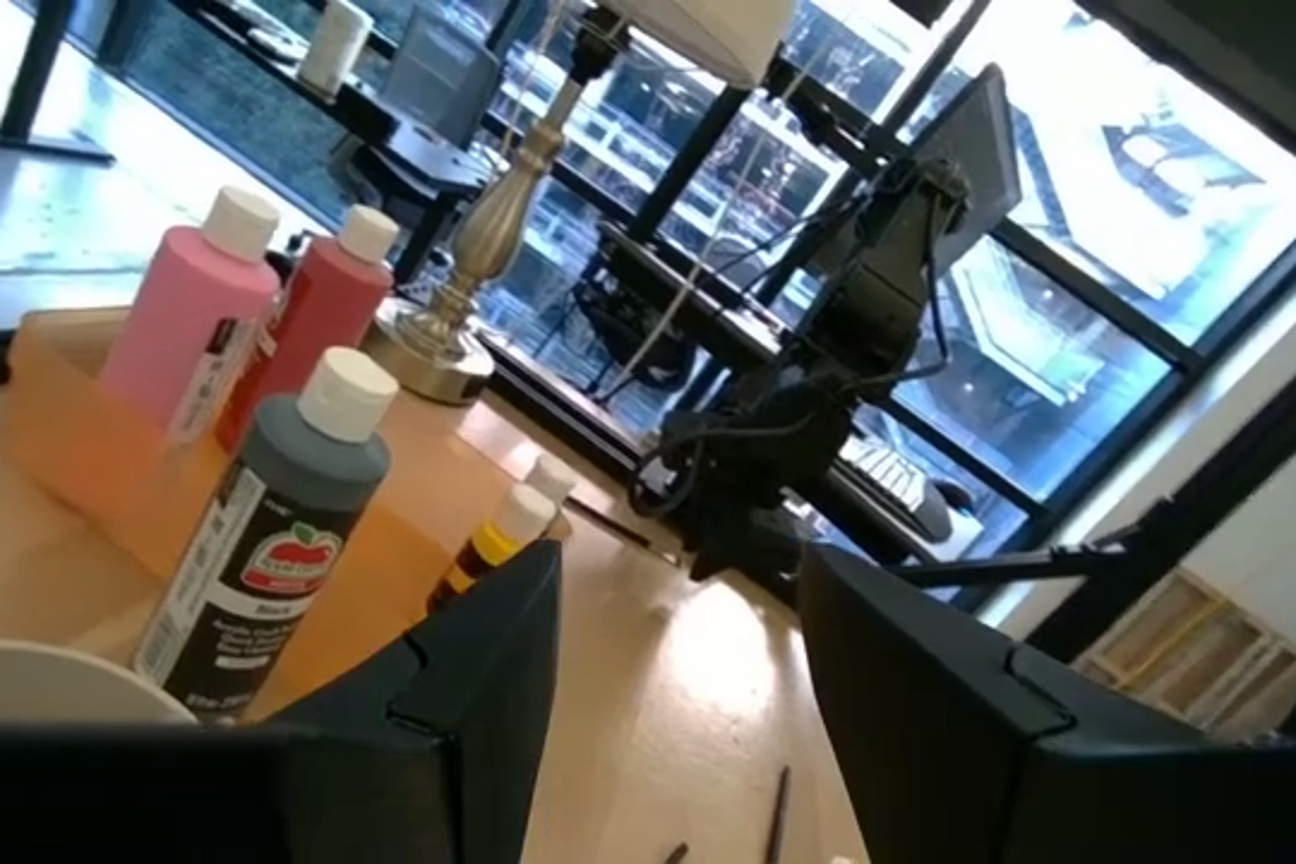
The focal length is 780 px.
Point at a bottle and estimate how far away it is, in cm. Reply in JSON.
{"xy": [303, 476], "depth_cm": 25.7}
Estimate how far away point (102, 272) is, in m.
2.26
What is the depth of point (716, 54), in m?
0.58
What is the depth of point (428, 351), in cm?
68.3
